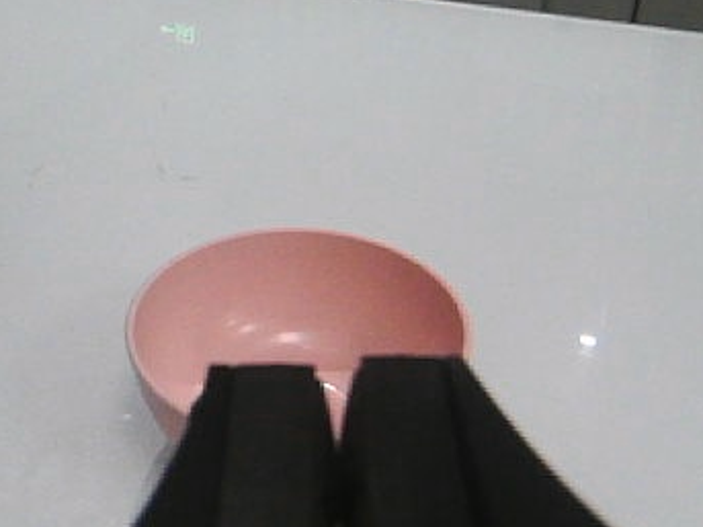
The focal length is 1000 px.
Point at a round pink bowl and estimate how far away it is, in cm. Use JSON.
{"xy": [281, 296], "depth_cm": 45.5}
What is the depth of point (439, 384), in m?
0.11
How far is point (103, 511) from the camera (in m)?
0.38
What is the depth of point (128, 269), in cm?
52.3
